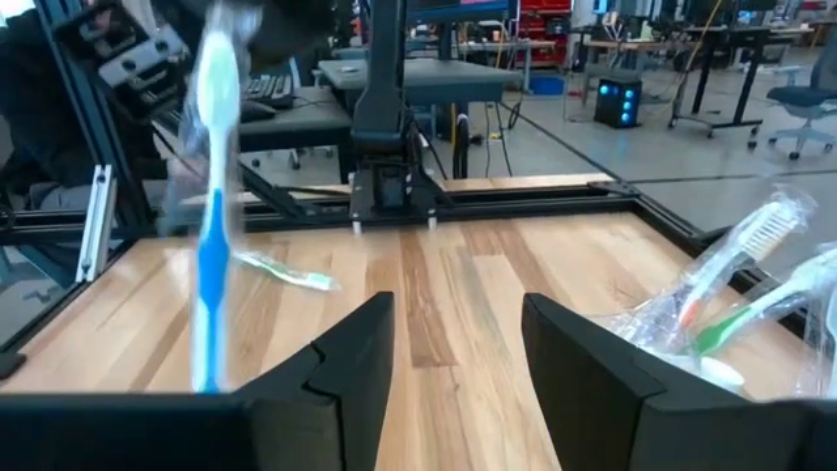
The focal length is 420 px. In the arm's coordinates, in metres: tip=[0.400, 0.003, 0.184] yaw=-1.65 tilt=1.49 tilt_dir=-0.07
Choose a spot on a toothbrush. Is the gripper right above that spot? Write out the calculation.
Toothbrush: at (219, 87)
Where the gripper would land: below the image
Error right in the image ≈ -0.082 m
Error up in the image ≈ 0.072 m
Image right, in the arm's axes = (cos(yaw), sin(yaw)) = (cos(-1.65), sin(-1.65)) = (-0.079, -0.997)
Image up, in the arm's axes = (-sin(yaw), cos(yaw)) = (0.997, -0.079)
Move = error right × image right + error up × image up = -0.082 × (-0.079, -0.997) + 0.072 × (0.997, -0.079) = (0.078, 0.076) m
Target = tip + move = (0.400, 0.003) + (0.078, 0.076) = (0.478, 0.079) m
Distance to move = √(0.078² + 0.076²) = 0.109 m
Lined up (within 0.02 m)? 0.109 ≥ 0.02, so no
